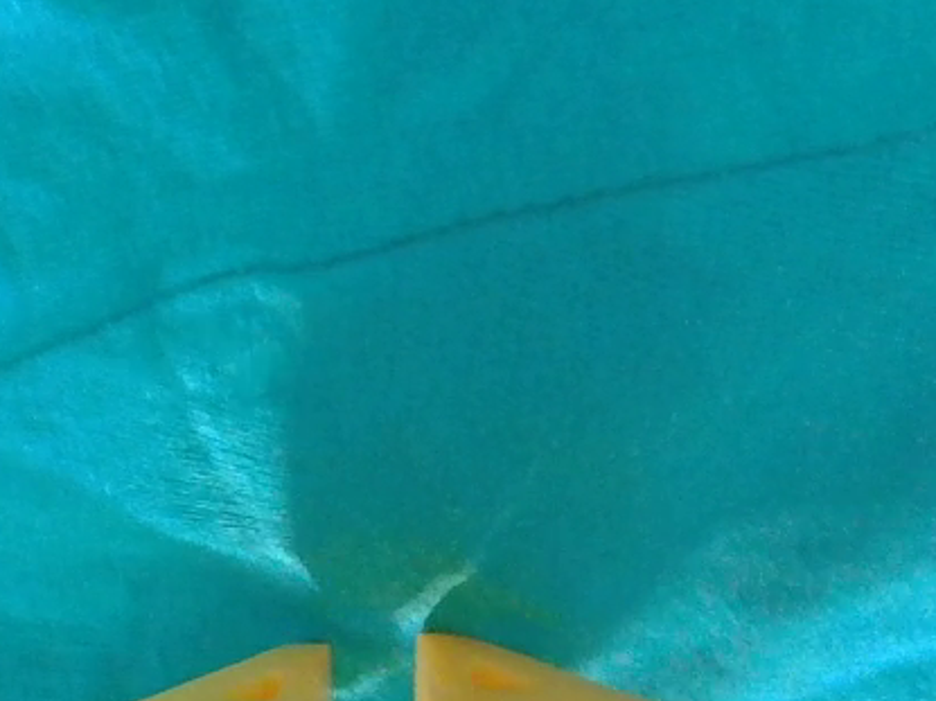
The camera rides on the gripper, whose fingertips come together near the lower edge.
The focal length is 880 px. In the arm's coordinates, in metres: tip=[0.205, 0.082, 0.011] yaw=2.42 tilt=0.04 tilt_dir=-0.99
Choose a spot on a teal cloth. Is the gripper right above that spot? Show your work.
Teal cloth: at (215, 235)
Going straight down, the gripper lands at: (376, 666)
Offset right in the image ≈ -0.013 m
Offset up in the image ≈ 0.048 m
Image right, in the arm's axes = (cos(yaw), sin(yaw)) = (cos(2.42), sin(2.42)) = (-0.751, 0.661)
Image up, in the arm's axes = (-sin(yaw), cos(yaw)) = (-0.661, -0.751)
Move = offset right × image right + offset up × image up = -0.013 × (-0.751, 0.661) + 0.048 × (-0.661, -0.751) = (-0.022, -0.045) m
Goal = tip + move = (0.205, 0.082) + (-0.022, -0.045) = (0.183, 0.037) m
Length of the move = √((-0.022)² + (-0.045)²) = 0.050 m
Lined up (within 0.02 m)? 0.050 ≥ 0.02, so no
